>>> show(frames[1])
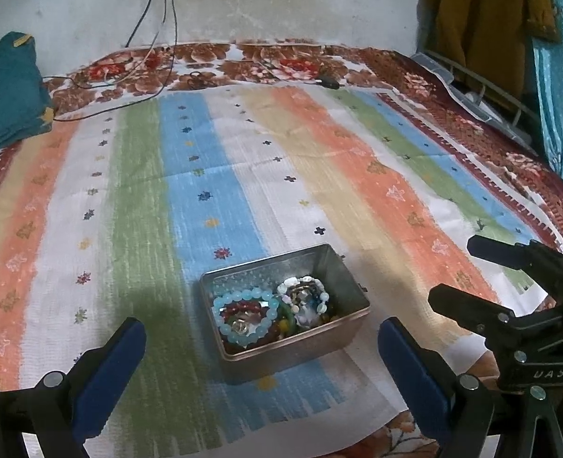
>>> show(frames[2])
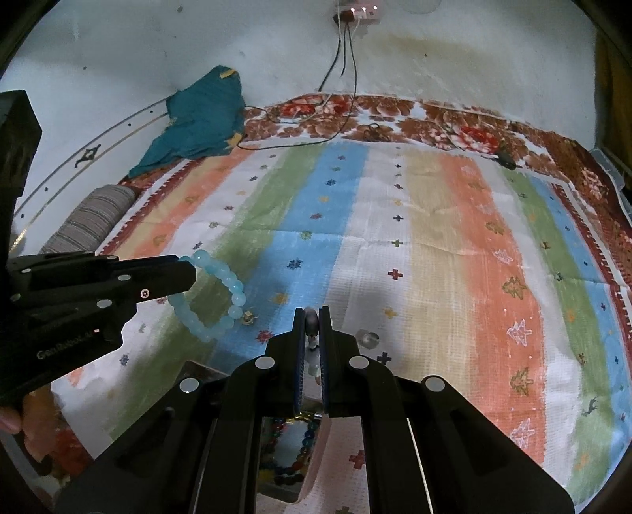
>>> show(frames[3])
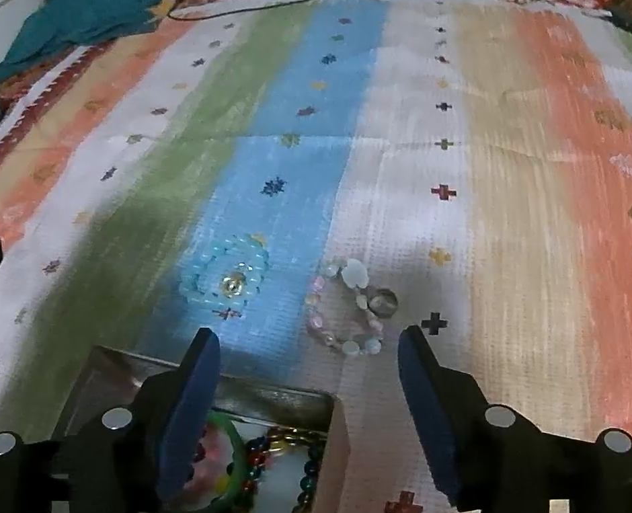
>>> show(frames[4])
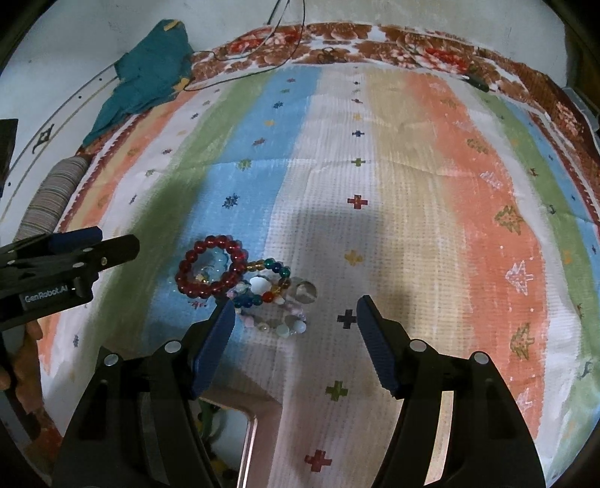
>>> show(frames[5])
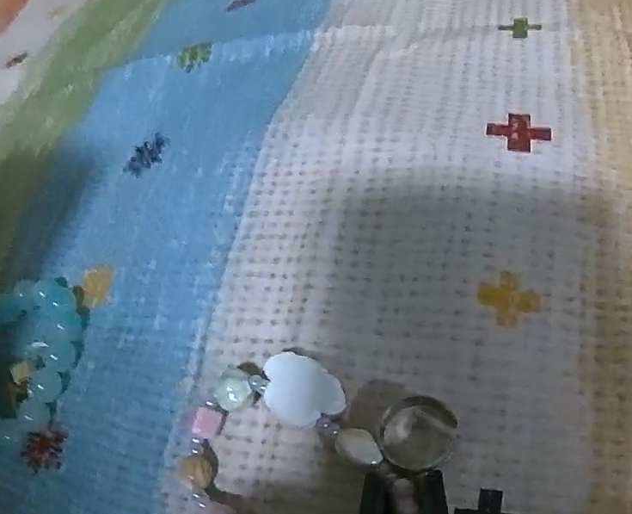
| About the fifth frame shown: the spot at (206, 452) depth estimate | 13.2cm |
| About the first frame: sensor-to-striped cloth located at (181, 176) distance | 46.0cm |
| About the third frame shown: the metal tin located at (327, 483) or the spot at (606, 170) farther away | the spot at (606, 170) |
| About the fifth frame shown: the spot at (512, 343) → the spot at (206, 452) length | 8.5cm |
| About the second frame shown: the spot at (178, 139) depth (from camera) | 72.1cm |
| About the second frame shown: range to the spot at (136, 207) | 56.2cm |
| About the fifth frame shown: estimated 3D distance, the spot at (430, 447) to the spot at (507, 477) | 2.0cm |
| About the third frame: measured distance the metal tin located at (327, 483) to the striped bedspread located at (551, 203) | 26.6cm |
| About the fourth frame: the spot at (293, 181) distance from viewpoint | 25.2cm |
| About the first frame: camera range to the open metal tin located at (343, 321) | 24.1cm |
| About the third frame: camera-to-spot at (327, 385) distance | 24.3cm |
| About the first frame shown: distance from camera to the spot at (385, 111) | 80.9cm |
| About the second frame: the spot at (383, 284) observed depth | 30.4cm |
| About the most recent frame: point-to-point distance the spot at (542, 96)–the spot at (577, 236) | 5.9cm |
